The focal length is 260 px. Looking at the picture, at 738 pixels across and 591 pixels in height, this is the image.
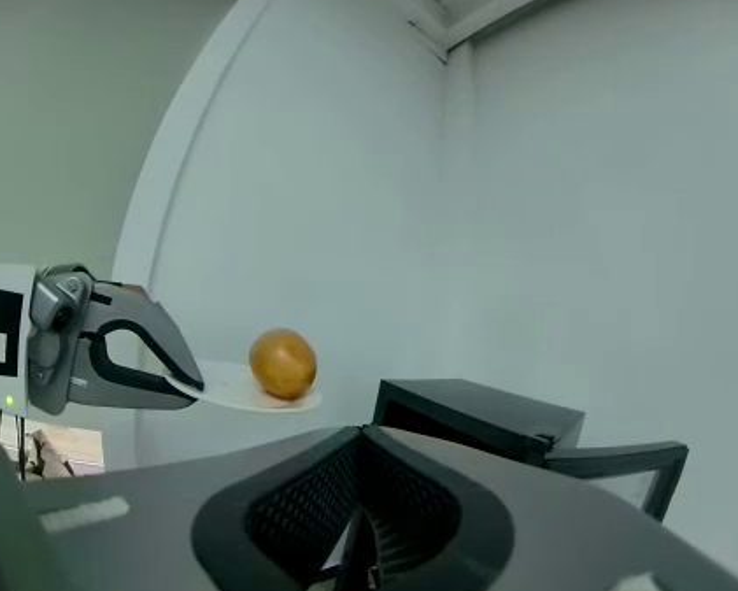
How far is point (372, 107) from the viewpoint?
88.9cm

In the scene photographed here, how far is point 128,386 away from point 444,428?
506 millimetres

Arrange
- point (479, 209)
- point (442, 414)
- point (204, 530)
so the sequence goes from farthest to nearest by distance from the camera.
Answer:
1. point (479, 209)
2. point (442, 414)
3. point (204, 530)

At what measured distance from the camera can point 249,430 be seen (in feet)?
2.159

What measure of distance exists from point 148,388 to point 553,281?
3.029 feet

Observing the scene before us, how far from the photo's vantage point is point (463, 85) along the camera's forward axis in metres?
1.077

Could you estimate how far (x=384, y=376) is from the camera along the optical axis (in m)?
0.923

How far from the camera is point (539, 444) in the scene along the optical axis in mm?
284

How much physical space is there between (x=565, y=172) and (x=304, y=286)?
92.5 centimetres

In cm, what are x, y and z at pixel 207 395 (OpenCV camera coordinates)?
(-12.7, 7.8, 18.1)

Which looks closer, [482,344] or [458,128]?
[482,344]

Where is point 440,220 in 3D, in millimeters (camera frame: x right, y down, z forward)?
(296, -312, 1055)

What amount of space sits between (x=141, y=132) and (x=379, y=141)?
0.795 meters

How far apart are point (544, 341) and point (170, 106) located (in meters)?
1.237

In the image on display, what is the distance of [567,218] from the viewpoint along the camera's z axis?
0.707 metres

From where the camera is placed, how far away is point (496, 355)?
2.639 ft

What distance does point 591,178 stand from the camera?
656 millimetres

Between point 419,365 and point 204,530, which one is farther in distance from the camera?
point 419,365

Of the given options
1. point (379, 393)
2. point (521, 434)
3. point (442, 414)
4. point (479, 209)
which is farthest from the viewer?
point (479, 209)

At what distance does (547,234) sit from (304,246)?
76.3cm

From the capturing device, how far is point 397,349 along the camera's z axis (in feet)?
3.129

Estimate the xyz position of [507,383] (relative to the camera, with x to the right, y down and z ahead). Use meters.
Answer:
(0.439, 0.275, 0.758)

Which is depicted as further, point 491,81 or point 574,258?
point 491,81
